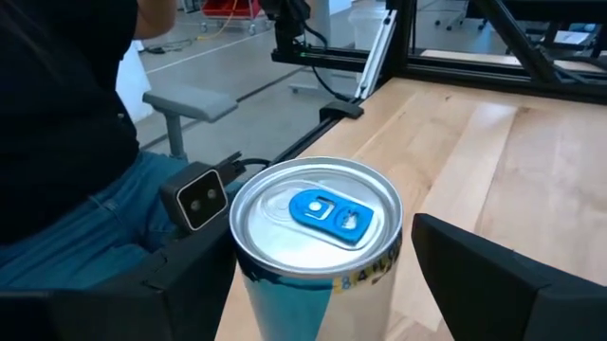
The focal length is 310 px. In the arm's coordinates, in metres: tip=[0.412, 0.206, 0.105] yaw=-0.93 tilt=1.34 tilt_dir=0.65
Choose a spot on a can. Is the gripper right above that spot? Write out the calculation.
Can: at (317, 208)
Spot straight below the gripper: (331, 224)
Error right in the picture ≈ -0.005 m
Error up in the picture ≈ -0.009 m (as if seen from straight overhead; perspective puts the point's pixel above the landing spot)
Picture right, in the arm's axes = (cos(yaw), sin(yaw)) = (cos(-0.93), sin(-0.93)) = (0.598, -0.802)
Picture up, in the arm's axes = (-sin(yaw), cos(yaw)) = (0.802, 0.598)
Move = error right * picture right + error up * picture up = -0.005 * (0.598, -0.802) + (-0.009) * (0.802, 0.598) = (-0.010, -0.001) m
Goal = tip + move = (0.412, 0.206) + (-0.010, -0.001) = (0.402, 0.205) m
Length of the move = sqrt((-0.010)^2 + (-0.001)^2) = 0.010 m
Lined up (within 0.02 m)? 0.010 < 0.02, so yes
